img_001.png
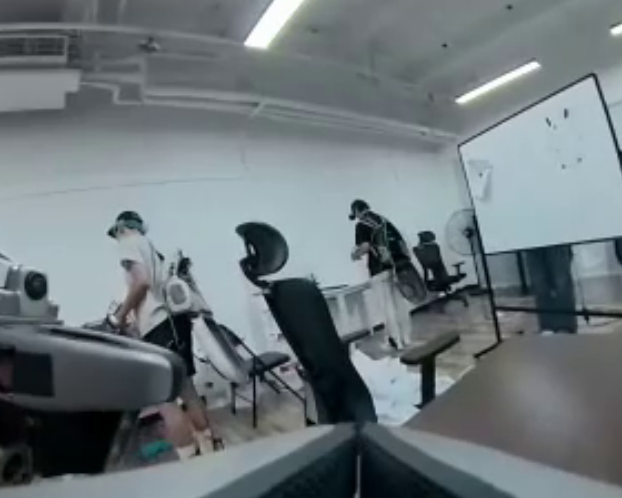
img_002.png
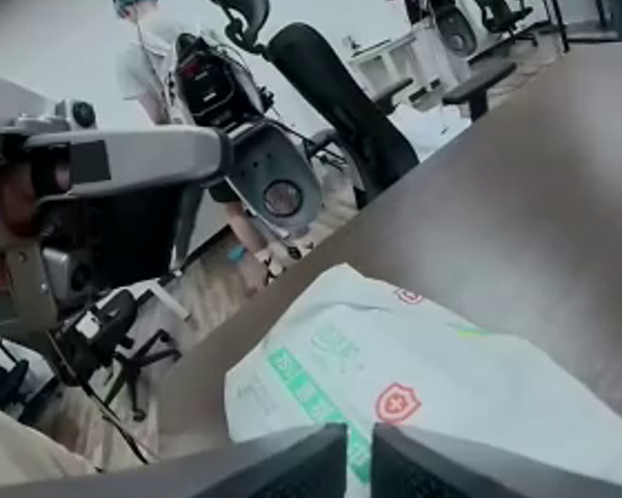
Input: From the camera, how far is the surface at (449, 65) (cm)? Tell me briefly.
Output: Somewhere near 276 cm.
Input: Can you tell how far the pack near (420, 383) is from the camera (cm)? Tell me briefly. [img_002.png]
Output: Maybe 11 cm.
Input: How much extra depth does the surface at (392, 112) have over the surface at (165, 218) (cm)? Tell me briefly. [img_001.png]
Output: 161 cm more distance.
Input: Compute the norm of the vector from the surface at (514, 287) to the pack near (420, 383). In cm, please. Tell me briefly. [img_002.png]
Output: approx 10 cm
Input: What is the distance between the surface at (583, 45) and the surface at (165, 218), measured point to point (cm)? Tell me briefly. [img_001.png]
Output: Roughly 576 cm in a straight line.
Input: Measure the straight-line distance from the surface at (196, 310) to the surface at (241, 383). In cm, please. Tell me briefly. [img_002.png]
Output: 227 cm
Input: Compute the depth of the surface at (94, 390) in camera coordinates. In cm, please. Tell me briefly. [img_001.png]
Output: About 13 cm.
